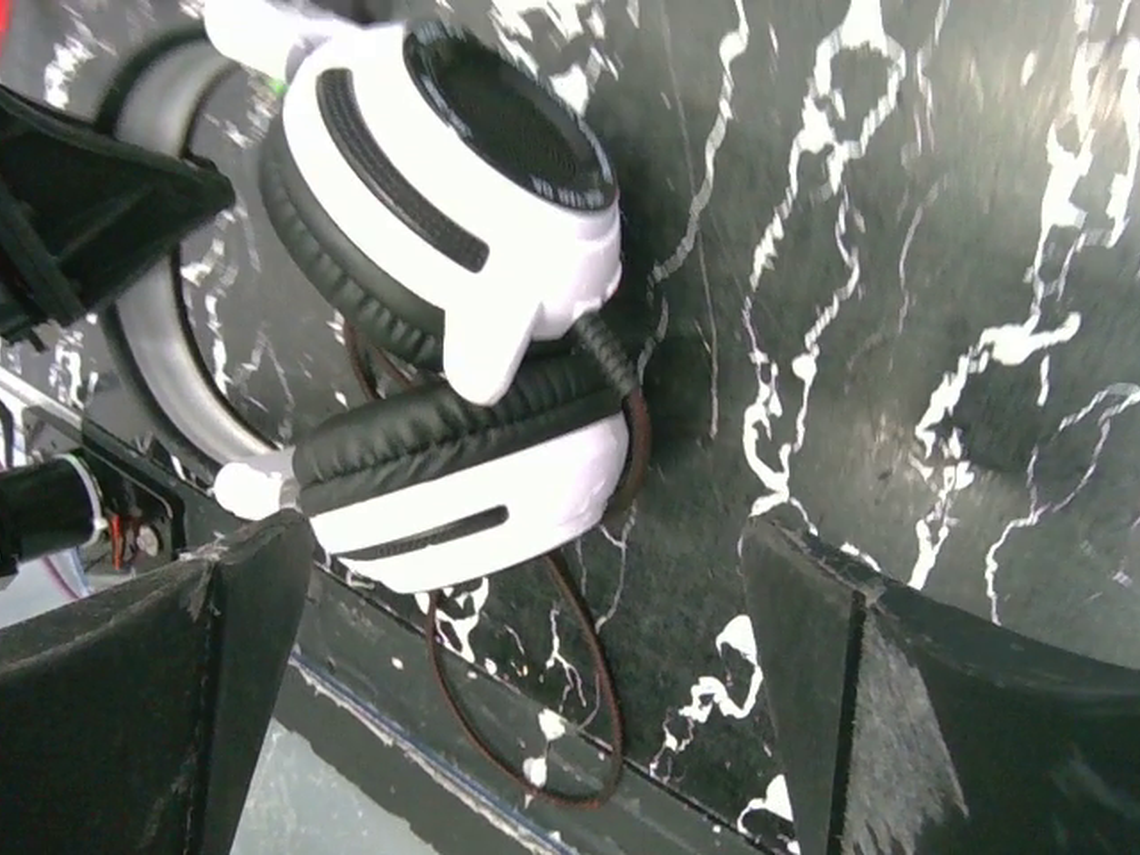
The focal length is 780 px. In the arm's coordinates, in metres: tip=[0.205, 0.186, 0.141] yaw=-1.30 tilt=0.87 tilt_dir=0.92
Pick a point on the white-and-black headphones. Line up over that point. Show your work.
White-and-black headphones: at (437, 173)
Spot straight below the gripper: (763, 419)
Error right in the picture ≈ -0.043 m
Error up in the picture ≈ 0.070 m
Picture right, in the arm's axes = (cos(yaw), sin(yaw)) = (cos(-1.30), sin(-1.30)) = (0.267, -0.964)
Picture up, in the arm's axes = (-sin(yaw), cos(yaw)) = (0.964, 0.267)
Move = error right × picture right + error up × picture up = -0.043 × (0.267, -0.964) + 0.070 × (0.964, 0.267) = (0.056, 0.060) m
Goal = tip + move = (0.205, 0.186) + (0.056, 0.060) = (0.261, 0.246) m
Distance to move = √(0.056² + 0.060²) = 0.082 m
Already lined up (within 0.02 m)? 0.082 ≥ 0.02, so no
